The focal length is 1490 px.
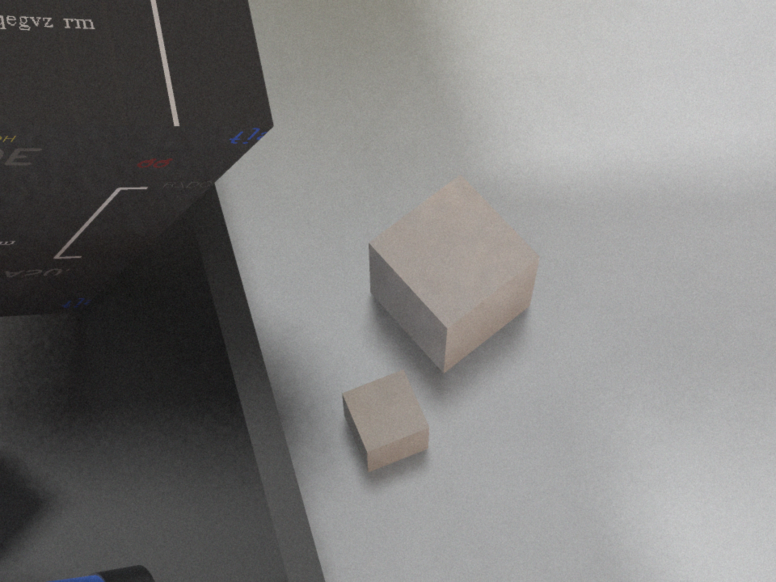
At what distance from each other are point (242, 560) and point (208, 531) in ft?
0.06

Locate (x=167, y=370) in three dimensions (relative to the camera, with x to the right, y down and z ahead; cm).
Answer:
(-8.9, 3.2, 60.4)

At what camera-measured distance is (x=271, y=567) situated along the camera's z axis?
571 millimetres

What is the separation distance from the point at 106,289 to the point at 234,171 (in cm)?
7.7

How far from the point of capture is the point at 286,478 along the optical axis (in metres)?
0.51

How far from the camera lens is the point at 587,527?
1.903 feet

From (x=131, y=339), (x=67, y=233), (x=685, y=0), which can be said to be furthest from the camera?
(x=685, y=0)

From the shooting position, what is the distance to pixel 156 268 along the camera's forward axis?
623 millimetres

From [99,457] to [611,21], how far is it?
0.30 meters

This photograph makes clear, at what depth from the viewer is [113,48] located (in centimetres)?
44.3

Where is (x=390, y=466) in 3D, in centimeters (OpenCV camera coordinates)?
(0.1, 7.0, 59.0)

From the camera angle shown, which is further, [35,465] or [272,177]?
[272,177]

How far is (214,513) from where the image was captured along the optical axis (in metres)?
0.58

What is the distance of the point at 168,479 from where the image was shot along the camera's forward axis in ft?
1.92

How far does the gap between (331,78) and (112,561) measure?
23.3cm

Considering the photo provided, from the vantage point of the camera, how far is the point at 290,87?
66.3cm

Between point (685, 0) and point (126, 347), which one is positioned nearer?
point (126, 347)

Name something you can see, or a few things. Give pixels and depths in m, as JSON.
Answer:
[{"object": "block", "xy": [385, 420], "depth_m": 0.571}]
